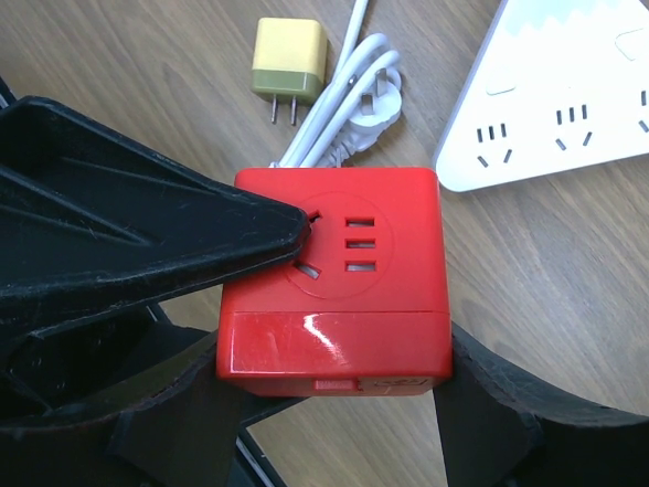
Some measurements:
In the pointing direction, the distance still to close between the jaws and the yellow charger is 0.199 metres.
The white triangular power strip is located 0.180 metres from the end effector's fingertips.
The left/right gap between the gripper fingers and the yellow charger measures 0.034 metres to the left.
